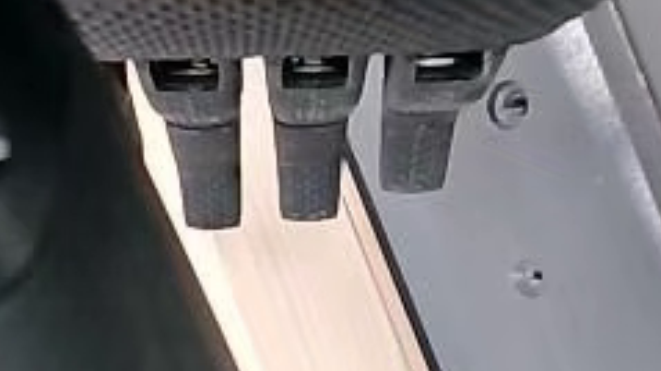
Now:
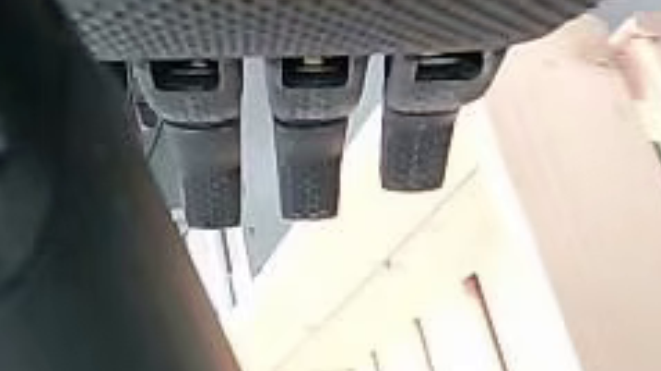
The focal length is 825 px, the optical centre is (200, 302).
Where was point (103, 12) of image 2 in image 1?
on the gripper
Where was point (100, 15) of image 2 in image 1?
on the gripper
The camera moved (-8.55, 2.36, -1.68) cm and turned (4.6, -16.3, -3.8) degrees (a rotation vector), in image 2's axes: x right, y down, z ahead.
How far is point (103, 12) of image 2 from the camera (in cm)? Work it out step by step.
In image 1: it moves with the camera, so can't triangulate
Depth ≈ 6.7 cm
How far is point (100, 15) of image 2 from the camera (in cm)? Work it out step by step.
In image 1: it moves with the camera, so can't triangulate
Depth ≈ 6.8 cm
